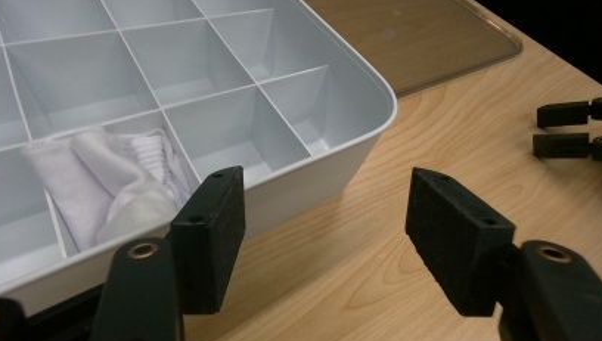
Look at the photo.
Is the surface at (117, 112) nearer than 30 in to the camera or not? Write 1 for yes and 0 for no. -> 1
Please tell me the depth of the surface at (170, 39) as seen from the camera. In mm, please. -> 289 mm
